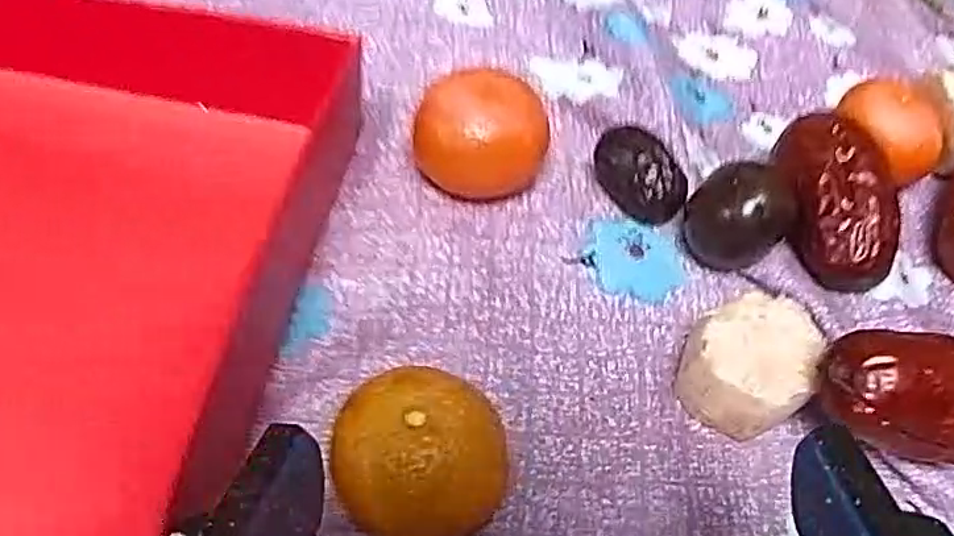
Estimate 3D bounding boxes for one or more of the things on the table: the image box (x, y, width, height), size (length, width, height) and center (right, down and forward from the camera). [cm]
- black olive: [683, 161, 116, 110], [2.4, 2.0, 2.2], [6.3, -1.0, 19.0] cm
- red dried date: [772, 113, 128, 178], [4.4, 2.5, 2.6], [9.1, -1.4, 19.2] cm
- orange citrus fruit: [411, 68, 140, 133], [3.2, 2.4, 2.4], [0.1, -3.1, 20.0] cm

